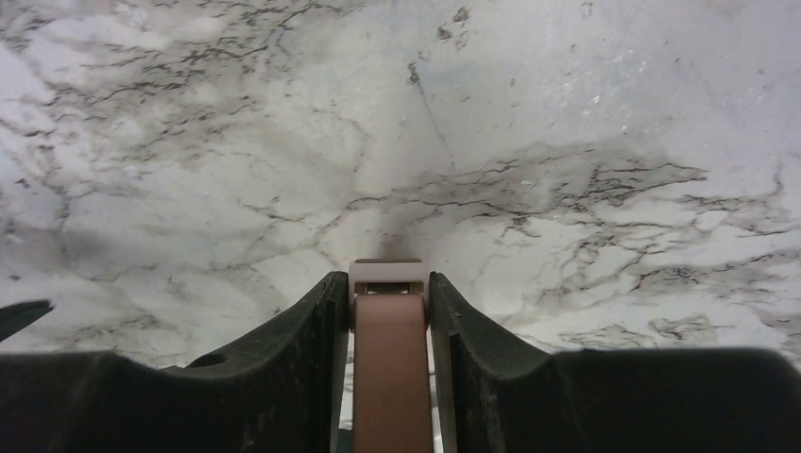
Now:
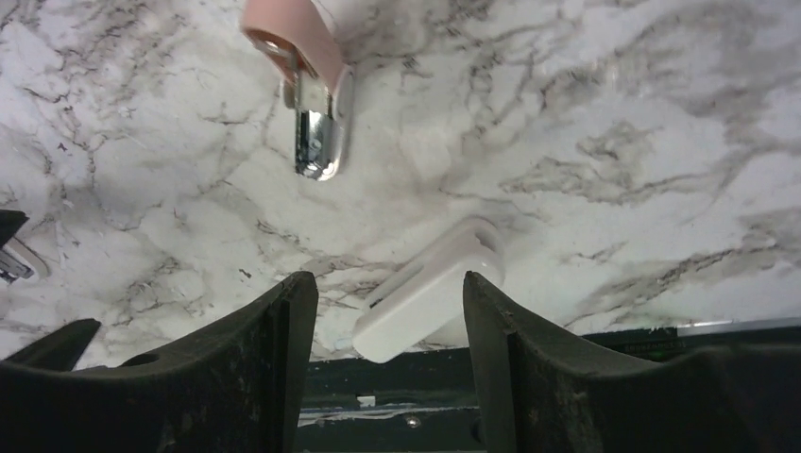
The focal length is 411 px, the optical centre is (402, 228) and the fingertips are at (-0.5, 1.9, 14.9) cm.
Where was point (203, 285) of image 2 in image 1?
[184, 345]
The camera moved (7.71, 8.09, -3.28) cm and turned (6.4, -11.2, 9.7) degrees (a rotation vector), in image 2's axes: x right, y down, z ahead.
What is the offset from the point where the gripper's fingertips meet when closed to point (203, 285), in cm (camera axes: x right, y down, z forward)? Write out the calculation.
Match in image 1: (184, 345)
Lens distortion: small
With the camera's turn undone = (184, 345) rotated by (-6.4, 11.2, -9.7) degrees = (296, 413)
Shift in y = 413 - 285 = 128 px
Pixels from centre = 413 - 228 = 185 px
Depth = (focal length * move down - pixels from centre * move ahead) / shift = (411 * 8.09 - 185 * (-3.28)) / 128 = (3324.99 - (-606.8)) / 128 = 3931.79 / 128 = 30.7 cm
Right of the camera = (x - centre x) * depth / focal length = (203 - 402) * 30.7 / 411 = -14.9 cm
Down from the camera = (y - centre y) * depth / focal length = (285 - 228) * 30.7 / 411 = 4.3 cm
Offset = (right, down, depth) - fingertips = (-14.9, 4.3, 30.7) - (-0.5, 1.9, 14.9) = (-14.4, 2.4, 15.8) cm
Would the fingertips close on that exact spot? no
